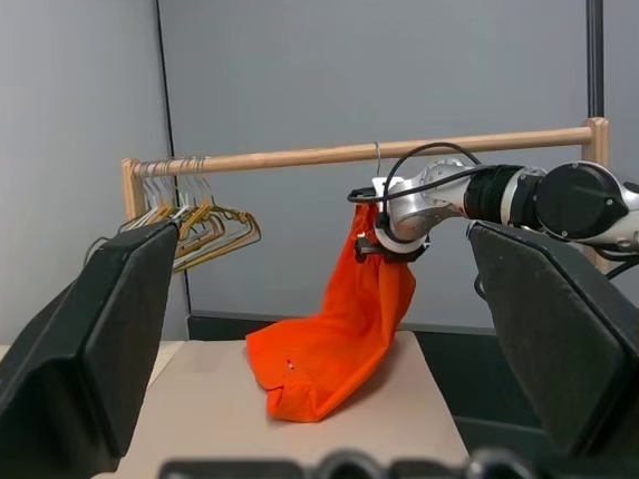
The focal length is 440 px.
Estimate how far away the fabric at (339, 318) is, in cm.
54.8
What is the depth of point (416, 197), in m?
0.50
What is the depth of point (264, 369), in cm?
60.2
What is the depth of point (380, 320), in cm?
58.1
